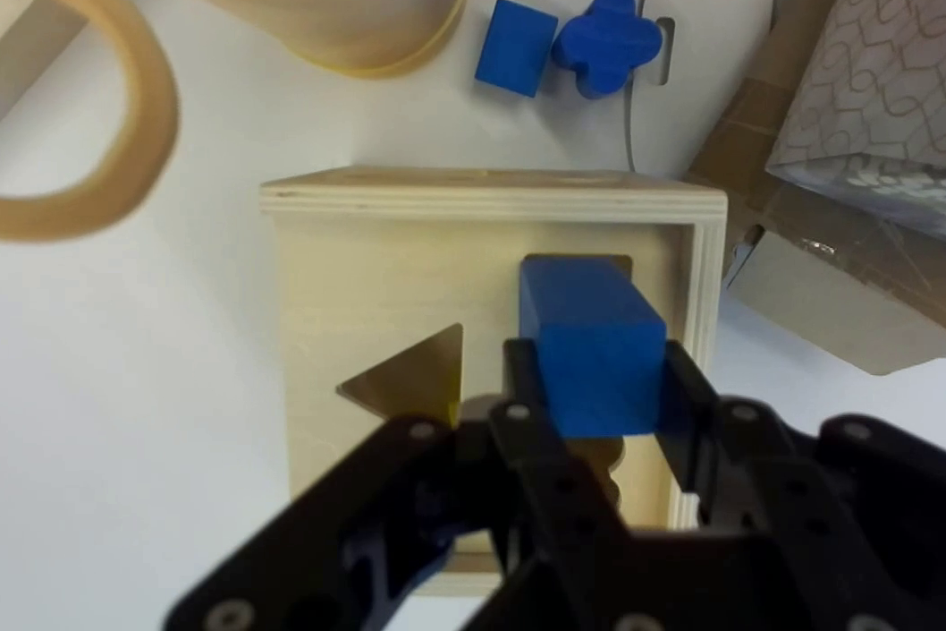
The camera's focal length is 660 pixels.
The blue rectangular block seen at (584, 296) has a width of 3.0 cm.
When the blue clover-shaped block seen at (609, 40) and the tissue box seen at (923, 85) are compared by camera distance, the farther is the blue clover-shaped block.
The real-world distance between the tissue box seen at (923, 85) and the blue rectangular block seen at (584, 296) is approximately 12.7 cm.
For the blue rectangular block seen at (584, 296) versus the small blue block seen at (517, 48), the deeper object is the small blue block.
